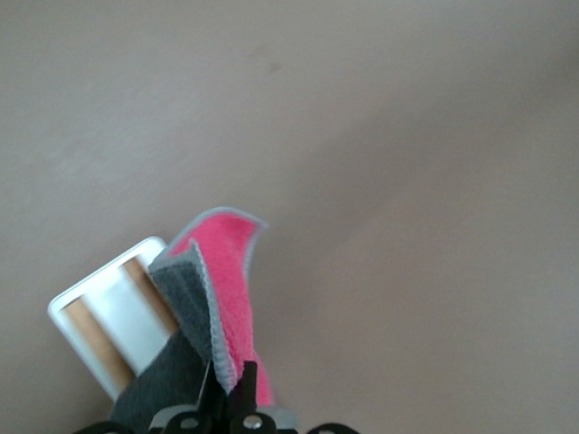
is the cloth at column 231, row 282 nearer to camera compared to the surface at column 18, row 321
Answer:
yes
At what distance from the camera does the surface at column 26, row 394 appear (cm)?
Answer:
35 centimetres
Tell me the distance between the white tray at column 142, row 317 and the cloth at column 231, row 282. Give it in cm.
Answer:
23 centimetres
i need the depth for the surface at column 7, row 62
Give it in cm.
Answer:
35 centimetres
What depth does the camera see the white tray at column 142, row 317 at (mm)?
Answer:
381 millimetres
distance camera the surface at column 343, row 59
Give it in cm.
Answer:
47 centimetres
